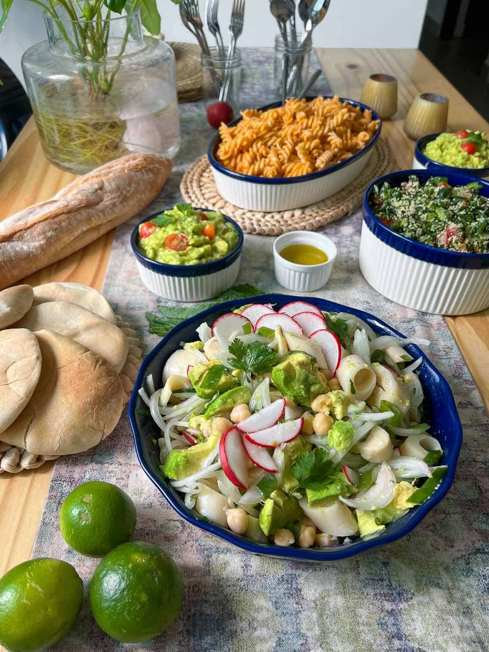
Identify whichever of the white ceramic dish seen at (292, 185) and the round pita bread seen at (80, 329) lies farther from the camera.
the white ceramic dish
Sanity check: how long is the woven round placemat seen at (293, 218) really?
11.3 inches
In this picture, how far from the camera is the woven round placemat seen at (293, 218)?
36.9 inches
Let me know whether the glass vase exceeds 4 inches in width. Answer yes or no.
yes
